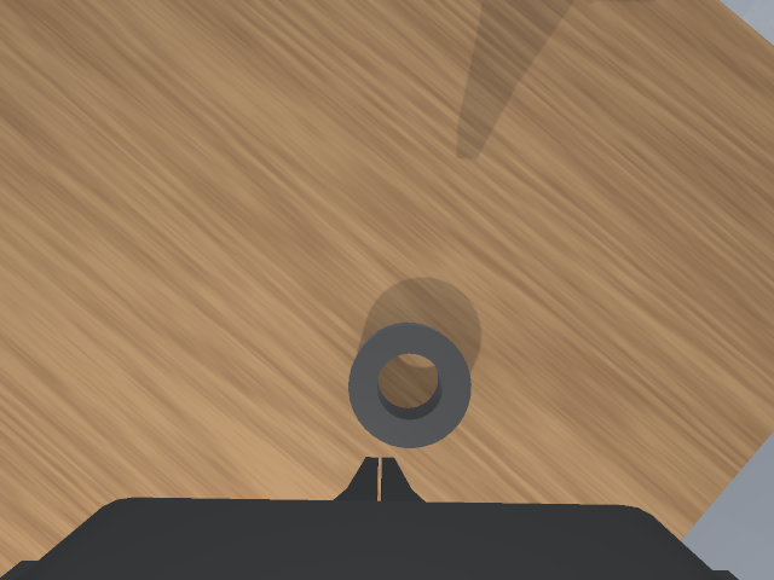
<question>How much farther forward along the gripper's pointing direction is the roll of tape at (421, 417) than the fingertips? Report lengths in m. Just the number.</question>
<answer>0.073</answer>
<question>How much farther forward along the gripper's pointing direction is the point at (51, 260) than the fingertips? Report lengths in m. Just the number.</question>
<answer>0.099</answer>
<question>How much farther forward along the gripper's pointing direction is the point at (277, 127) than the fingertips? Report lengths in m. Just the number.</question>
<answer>0.101</answer>
